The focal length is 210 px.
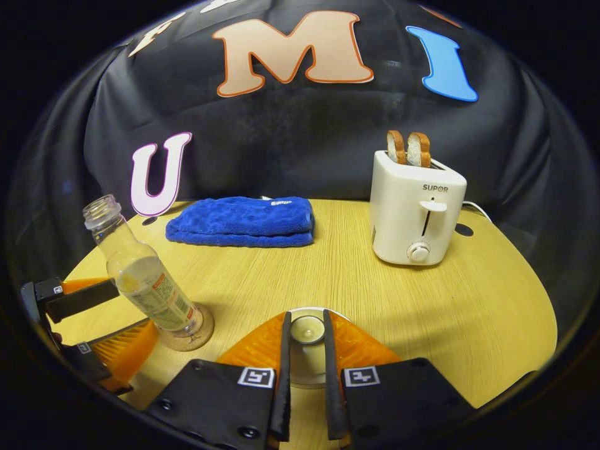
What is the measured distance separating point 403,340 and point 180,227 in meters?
0.46

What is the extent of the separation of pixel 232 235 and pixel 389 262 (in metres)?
0.29

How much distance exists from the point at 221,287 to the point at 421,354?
0.29m

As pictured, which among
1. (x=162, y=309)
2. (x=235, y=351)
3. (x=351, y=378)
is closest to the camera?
(x=351, y=378)

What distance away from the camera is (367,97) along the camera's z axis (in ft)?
1.18

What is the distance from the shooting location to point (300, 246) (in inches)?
14.13

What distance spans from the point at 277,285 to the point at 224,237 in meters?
0.17

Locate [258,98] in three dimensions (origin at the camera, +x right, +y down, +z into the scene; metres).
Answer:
(-0.108, -0.362, 0.401)

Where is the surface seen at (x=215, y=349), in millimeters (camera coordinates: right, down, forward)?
(-101, 163, 174)

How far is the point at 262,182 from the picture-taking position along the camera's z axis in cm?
55.5

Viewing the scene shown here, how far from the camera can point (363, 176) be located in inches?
18.97

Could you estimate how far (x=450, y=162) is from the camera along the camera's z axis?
0.38 metres

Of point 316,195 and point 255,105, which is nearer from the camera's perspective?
point 255,105

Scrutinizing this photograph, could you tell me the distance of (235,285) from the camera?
27.5cm

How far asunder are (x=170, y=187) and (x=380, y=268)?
2.003 ft

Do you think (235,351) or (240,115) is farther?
(240,115)

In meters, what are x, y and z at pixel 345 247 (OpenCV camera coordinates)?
(0.082, 0.045, 0.346)

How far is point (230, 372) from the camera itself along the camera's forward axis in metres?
0.06

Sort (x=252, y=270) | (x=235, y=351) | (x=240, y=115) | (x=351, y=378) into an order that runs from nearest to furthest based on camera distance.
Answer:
1. (x=351, y=378)
2. (x=235, y=351)
3. (x=252, y=270)
4. (x=240, y=115)

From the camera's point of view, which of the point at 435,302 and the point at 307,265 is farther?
the point at 307,265

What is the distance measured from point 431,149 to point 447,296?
15.34 inches

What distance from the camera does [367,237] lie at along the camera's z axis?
369mm

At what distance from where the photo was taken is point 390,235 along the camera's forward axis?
0.26 metres
